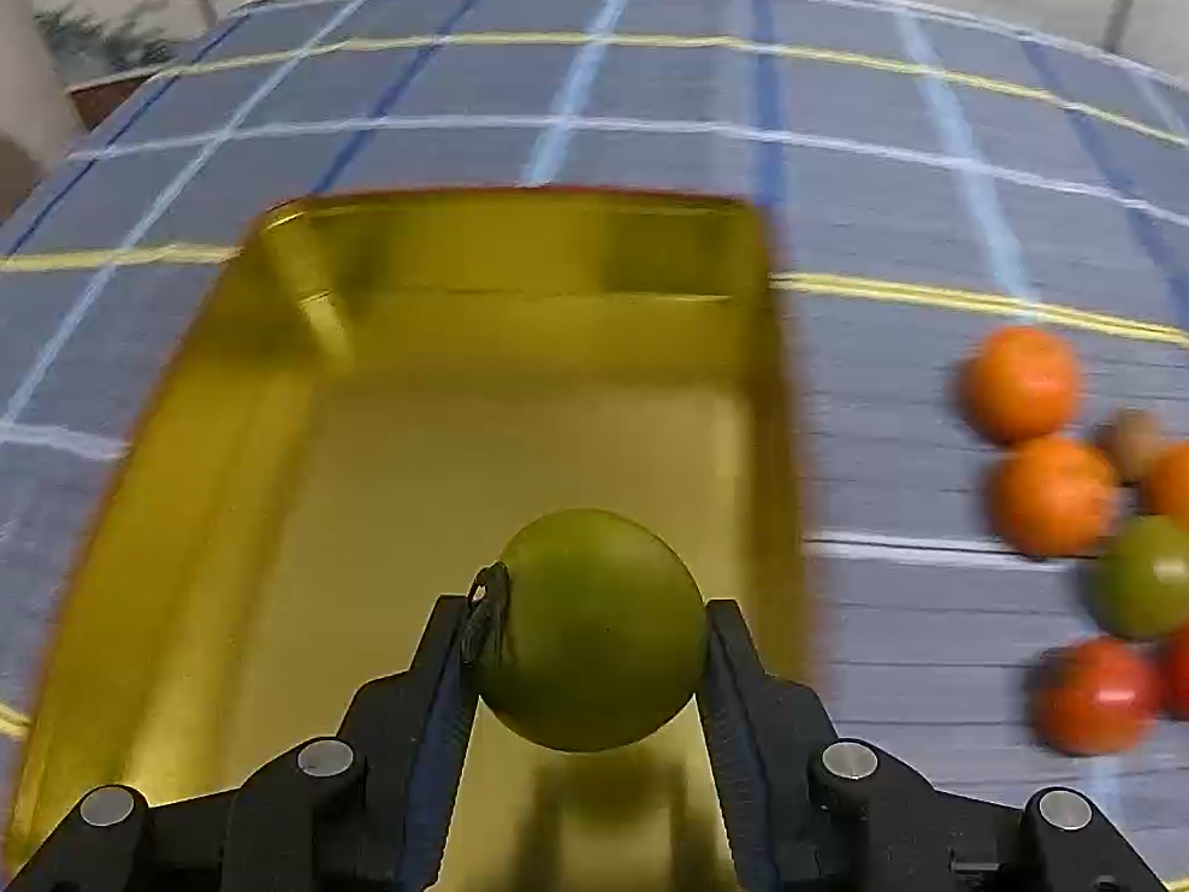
Between the gold tin and the green fruit, the object deeper in the scene is the gold tin.
The green fruit at (595, 627) lies at a distance from the gold tin at (289, 382) of about 19 centimeters.
The real width of the green fruit is roughly 3 centimeters.
